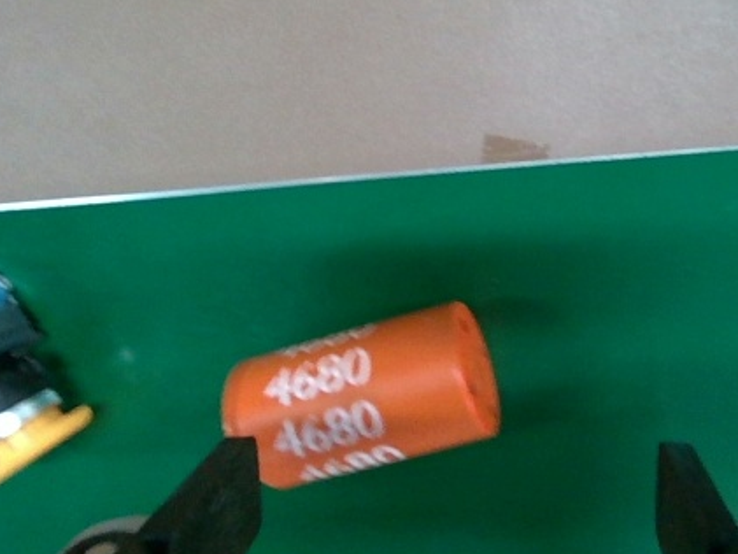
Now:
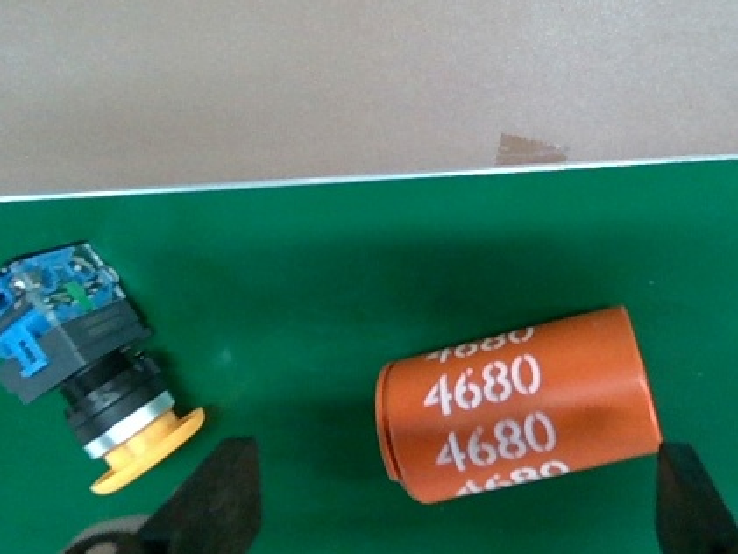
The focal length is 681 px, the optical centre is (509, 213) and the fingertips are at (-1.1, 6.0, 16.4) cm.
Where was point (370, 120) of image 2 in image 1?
[359, 124]
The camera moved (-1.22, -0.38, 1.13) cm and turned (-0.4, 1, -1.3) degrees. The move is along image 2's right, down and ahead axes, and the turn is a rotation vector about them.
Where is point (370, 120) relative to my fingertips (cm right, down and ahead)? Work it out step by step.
In image 1: (359, 124)
Lens distortion: small
Corrected for the turn = (359, 124) rotated by (0.4, -1, 1.3) degrees = (348, 115)
Disparity in x = 348 - 370 = -22 px
Pixels from centre = 348 - 509 = -161 px
Depth = (focal length * move right - pixels from centre * move ahead) / disparity = (681 * (-1.22) - (-161) * 1.13) / (-22) = (-830.82 - (-181.93)) / (-22) = -648.89 / (-22) = 29.5 cm
Right of the camera = (x - centre x) * depth / focal length = (370 - 509) * 29.5 / 681 = -6.0 cm
Down from the camera = (y - centre y) * depth / focal length = (120 - 213) * 29.5 / 681 = -4.0 cm
Offset = (right, down, depth) - fingertips = (-6.0, -4.0, 29.5) - (-1.1, 6.0, 16.4) = (-4.9, -10.0, 13.1) cm
Between the fingers? no
